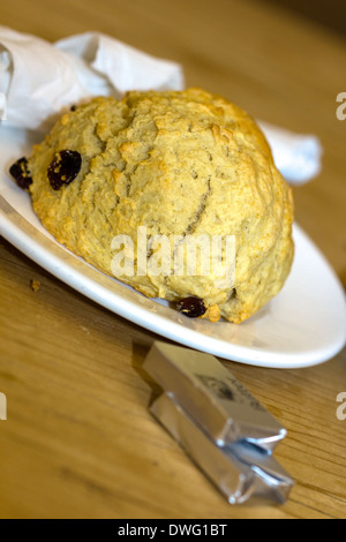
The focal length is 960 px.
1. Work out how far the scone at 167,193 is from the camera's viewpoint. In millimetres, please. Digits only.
303
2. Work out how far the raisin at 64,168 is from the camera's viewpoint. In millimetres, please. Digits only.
315
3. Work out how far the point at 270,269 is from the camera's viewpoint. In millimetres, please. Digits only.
332
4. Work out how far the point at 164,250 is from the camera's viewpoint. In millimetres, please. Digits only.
305
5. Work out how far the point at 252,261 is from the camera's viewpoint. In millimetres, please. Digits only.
319
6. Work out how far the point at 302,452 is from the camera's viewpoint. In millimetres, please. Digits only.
303
